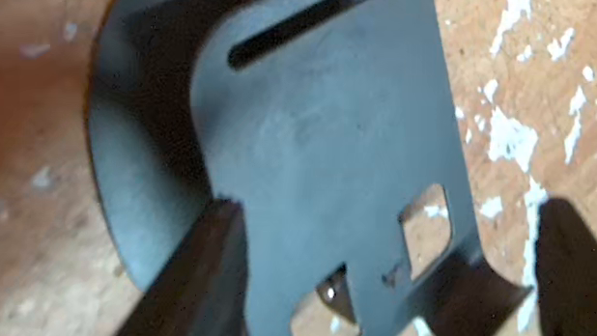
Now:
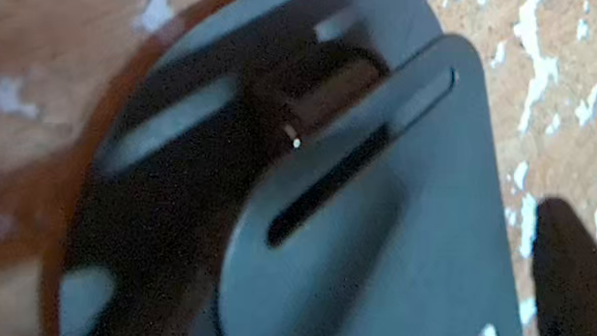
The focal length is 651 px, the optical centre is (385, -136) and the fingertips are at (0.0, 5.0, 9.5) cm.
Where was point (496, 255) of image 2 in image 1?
[442, 128]
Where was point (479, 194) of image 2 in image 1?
[424, 72]
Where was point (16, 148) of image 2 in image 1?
out of view
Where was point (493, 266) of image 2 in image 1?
[439, 136]
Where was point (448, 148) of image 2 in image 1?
[394, 28]
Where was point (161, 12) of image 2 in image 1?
out of view
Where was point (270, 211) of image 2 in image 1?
[230, 41]
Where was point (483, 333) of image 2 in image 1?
[431, 188]
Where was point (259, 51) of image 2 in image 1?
out of view
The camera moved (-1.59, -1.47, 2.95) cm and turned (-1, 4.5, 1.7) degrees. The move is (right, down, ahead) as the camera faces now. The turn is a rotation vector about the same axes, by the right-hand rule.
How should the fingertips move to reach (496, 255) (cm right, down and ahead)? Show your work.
In image 1: (442, 128)
Lens distortion: small
With the camera's turn undone = (442, 128) rotated by (1, -4.5, -1.7) degrees = (398, 113)
Shift in y = 113 - 255 = -142 px
Pixels from centre = 113 - (-136) = 249 px
Depth = (focal length × move down - pixels from centre × move ahead) / shift = (651 × (-1.47) - 249 × 2.95) / (-142) = (-956.97 - 734.55) / (-142) = -1691.52 / (-142) = 11.9 cm
Right of the camera ≈ 2.0 cm
Down from the camera ≈ 6.7 cm
Offset = (right, down, depth) - fingertips = (2.0, 6.7, 11.9) - (0.0, 5.0, 9.5) = (2.0, 1.7, 2.4) cm
Would closing now pinch that exact spot? no
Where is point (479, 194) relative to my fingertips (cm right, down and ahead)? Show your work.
In image 1: (424, 72)
Lens distortion: small
With the camera's turn undone = (424, 72) rotated by (1, -4.5, -1.7) degrees = (379, 59)
Shift in y = 59 - 194 = -135 px
Pixels from centre = 59 - (-136) = 195 px
Depth = (focal length × move down - pixels from centre × move ahead) / shift = (651 × (-1.47) - 195 × 2.95) / (-135) = (-956.97 - 575.25) / (-135) = -1532.22 / (-135) = 11.3 cm
Right of the camera ≈ 1.6 cm
Down from the camera ≈ 5.4 cm
Offset = (right, down, depth) - fingertips = (1.6, 5.4, 11.3) - (0.0, 5.0, 9.5) = (1.6, 0.4, 1.8) cm
Would closing now pinch that exact spot? maybe
